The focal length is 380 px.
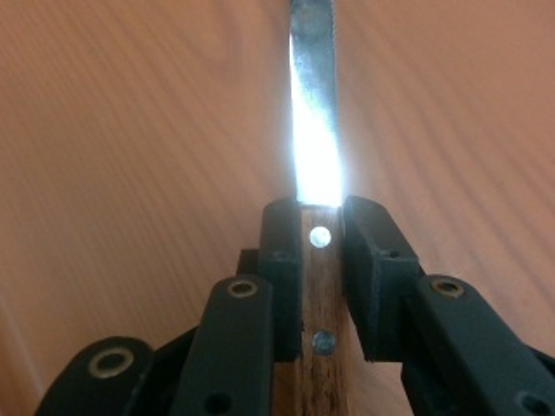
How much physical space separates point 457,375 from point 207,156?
11.2 cm

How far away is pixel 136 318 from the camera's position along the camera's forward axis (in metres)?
0.130

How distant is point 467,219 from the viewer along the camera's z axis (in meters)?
0.129

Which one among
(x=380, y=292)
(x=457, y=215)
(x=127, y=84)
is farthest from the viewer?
(x=127, y=84)

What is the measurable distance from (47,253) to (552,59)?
0.662ft

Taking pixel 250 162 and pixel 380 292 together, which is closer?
pixel 380 292

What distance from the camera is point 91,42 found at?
0.514ft

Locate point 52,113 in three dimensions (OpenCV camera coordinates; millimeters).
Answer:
(-89, -37, 151)

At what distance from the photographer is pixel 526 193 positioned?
0.426 feet

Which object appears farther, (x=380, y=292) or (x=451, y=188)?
(x=451, y=188)

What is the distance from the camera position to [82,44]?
6.17 inches

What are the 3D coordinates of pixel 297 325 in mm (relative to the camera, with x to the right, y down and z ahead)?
(4, 24, 76)

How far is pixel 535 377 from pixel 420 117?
0.108 meters

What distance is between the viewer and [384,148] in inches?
5.39

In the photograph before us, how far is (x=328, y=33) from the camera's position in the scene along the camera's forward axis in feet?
0.344

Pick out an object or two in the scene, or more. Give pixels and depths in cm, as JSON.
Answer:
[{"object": "knife", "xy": [314, 130], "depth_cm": 9.9}]

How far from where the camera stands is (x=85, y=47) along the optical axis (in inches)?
6.15

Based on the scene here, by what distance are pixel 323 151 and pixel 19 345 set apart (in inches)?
4.84
